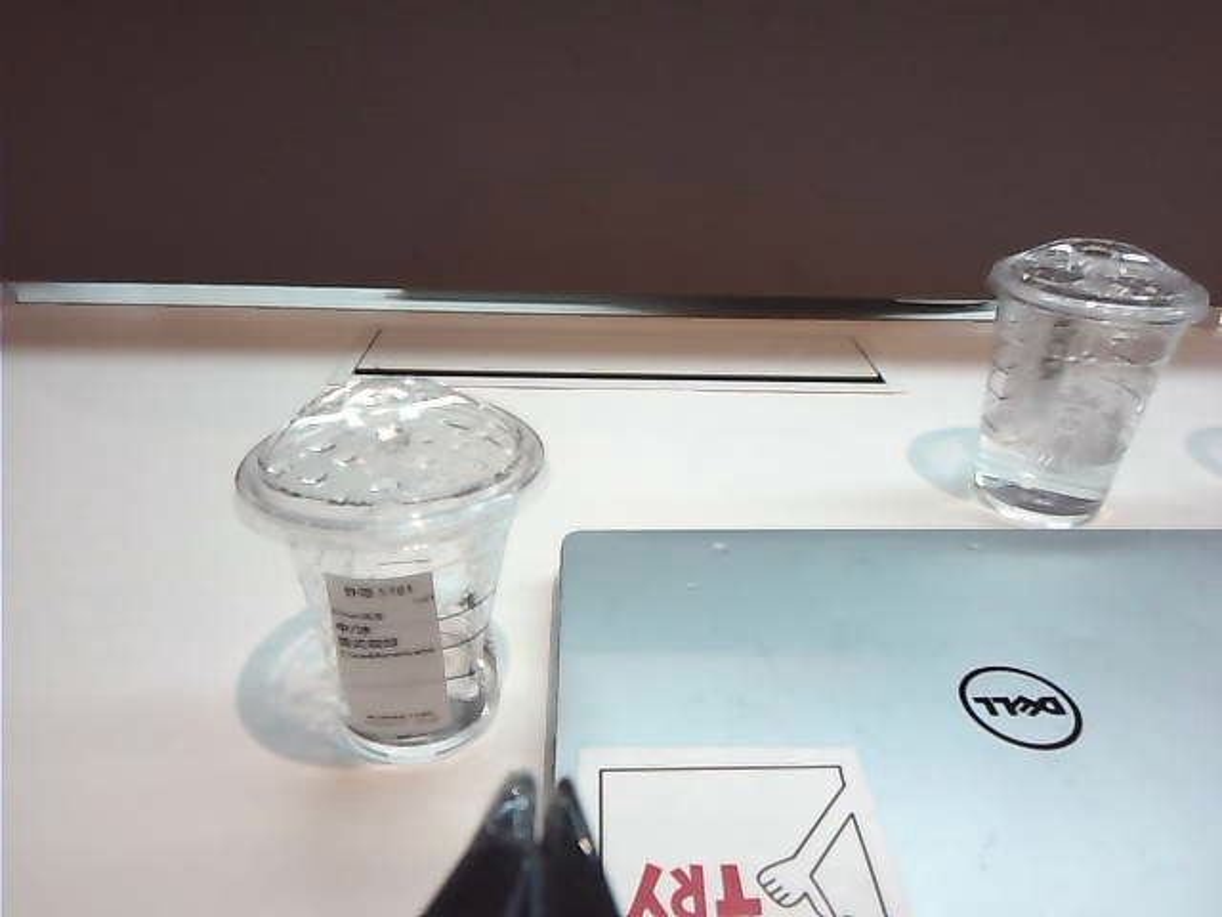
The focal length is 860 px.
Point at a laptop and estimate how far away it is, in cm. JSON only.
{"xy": [1020, 682], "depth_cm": 31.9}
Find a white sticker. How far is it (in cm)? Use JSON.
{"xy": [384, 619], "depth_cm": 26.4}
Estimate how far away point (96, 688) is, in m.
0.330
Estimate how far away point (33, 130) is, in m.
0.645
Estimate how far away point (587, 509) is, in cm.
45.6
